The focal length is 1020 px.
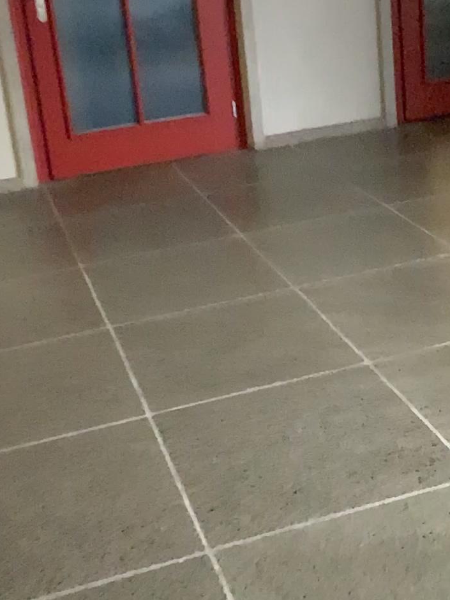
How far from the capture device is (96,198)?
16.3 feet

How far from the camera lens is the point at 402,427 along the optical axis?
2.78 metres

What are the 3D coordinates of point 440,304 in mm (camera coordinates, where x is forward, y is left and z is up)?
(3475, -736, -14)

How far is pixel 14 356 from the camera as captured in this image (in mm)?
3437

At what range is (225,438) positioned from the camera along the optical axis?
9.30ft

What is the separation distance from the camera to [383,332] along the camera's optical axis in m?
3.32

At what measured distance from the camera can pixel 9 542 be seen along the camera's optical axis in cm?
249

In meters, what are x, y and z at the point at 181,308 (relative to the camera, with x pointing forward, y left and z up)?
(3.67, 0.15, -0.03)

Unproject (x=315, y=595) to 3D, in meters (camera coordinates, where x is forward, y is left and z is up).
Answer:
(2.21, -0.19, -0.61)

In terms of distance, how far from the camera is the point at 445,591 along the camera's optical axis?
2.18 metres

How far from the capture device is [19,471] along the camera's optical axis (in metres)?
2.78

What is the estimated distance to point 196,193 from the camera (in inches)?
193
